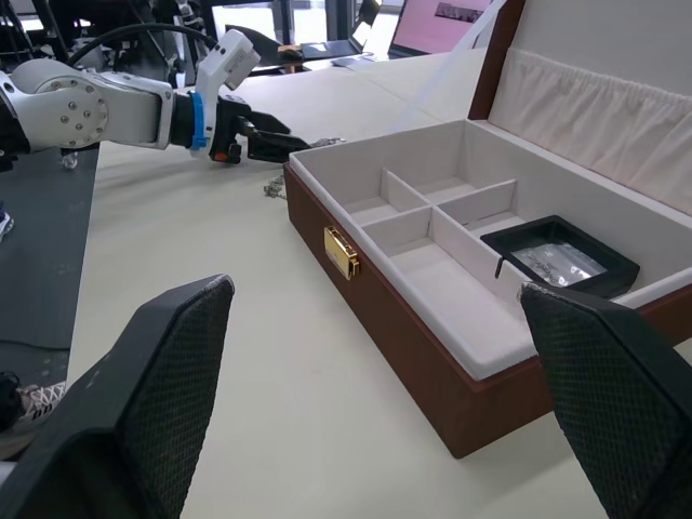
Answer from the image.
What's the range from the camera to pixel (146, 362)? Tell me briefly. From the viewpoint of this photo, pixel (146, 362) is 62 mm away.
What's the range from the camera to pixel (335, 282)? Tell me briefly. From the viewpoint of this photo, pixel (335, 282) is 276 mm away.
What's the range from the camera to pixel (563, 268)? Tell me briefly. From the viewpoint of this photo, pixel (563, 268) is 261 mm away.
